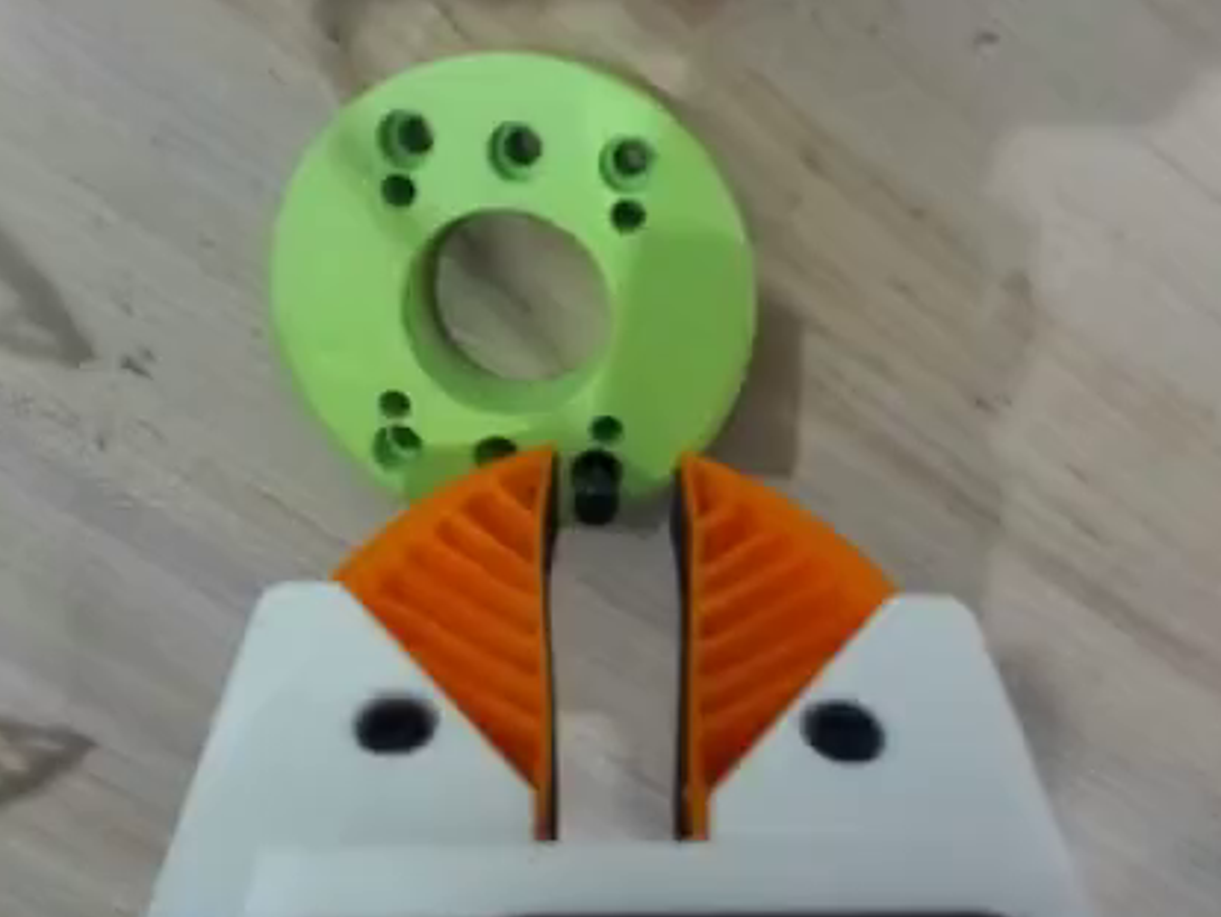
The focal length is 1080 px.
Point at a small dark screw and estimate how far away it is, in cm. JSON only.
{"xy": [597, 487], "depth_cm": 20.3}
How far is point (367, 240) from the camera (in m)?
0.193
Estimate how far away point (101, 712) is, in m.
0.257
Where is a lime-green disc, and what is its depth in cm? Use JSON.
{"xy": [514, 257], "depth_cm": 21.0}
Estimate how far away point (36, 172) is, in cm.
20.9
